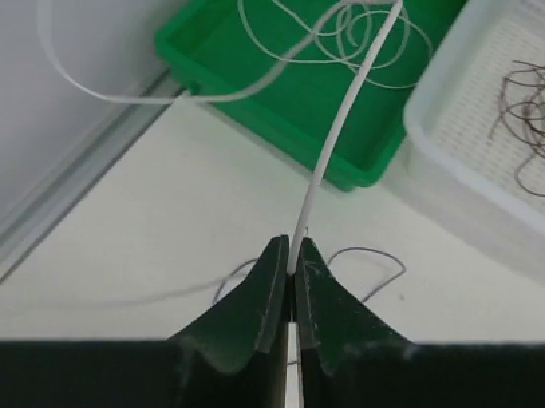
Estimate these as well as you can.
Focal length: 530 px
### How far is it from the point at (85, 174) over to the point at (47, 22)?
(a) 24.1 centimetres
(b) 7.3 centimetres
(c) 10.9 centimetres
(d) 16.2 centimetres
(d) 16.2 centimetres

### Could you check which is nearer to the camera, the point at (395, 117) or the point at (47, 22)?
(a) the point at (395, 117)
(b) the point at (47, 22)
(b) the point at (47, 22)

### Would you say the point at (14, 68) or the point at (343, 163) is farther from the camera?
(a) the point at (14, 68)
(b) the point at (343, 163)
(b) the point at (343, 163)

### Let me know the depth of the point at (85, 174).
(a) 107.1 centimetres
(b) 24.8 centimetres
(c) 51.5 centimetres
(c) 51.5 centimetres

